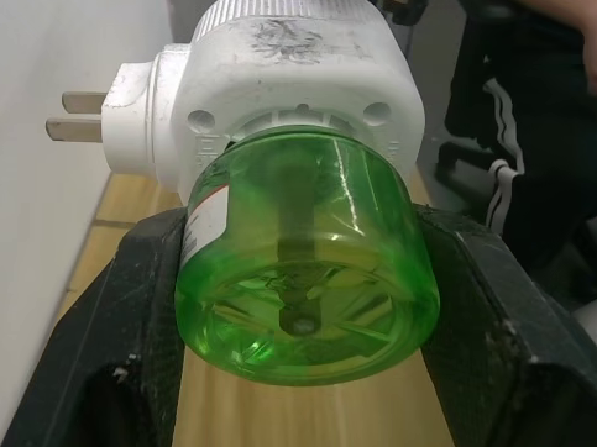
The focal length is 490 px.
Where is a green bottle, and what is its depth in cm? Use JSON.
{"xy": [305, 288], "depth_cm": 7.2}
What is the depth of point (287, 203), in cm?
7.2
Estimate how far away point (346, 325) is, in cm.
7.8
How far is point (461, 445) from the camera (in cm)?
7.0
